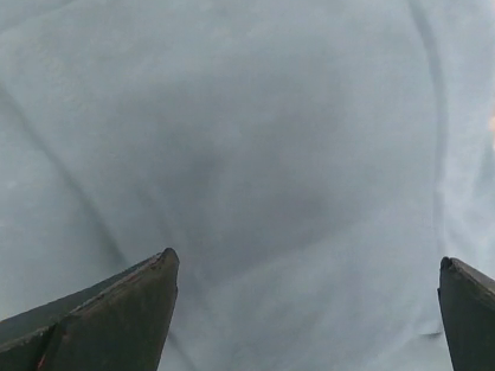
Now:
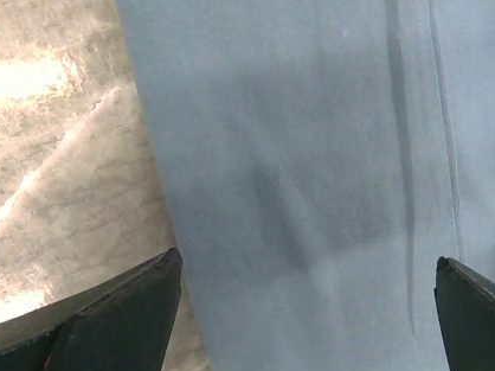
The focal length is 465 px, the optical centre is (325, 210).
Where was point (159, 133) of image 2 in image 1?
out of view
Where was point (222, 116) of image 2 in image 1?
out of view
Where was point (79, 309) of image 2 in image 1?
on the gripper
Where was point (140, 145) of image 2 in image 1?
out of view
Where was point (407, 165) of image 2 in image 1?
out of view
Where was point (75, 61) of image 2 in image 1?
out of view
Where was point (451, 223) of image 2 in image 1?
out of view
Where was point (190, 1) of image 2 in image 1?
out of view
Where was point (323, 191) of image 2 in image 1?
out of view
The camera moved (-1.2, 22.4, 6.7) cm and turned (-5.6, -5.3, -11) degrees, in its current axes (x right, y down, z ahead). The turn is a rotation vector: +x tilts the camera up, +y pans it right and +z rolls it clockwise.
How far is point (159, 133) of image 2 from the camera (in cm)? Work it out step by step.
In image 1: out of view, so can't triangulate
Depth by eye ≈ 17.4 cm
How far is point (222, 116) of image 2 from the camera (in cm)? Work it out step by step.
In image 1: out of view, so can't triangulate
Depth by eye ≈ 18.2 cm
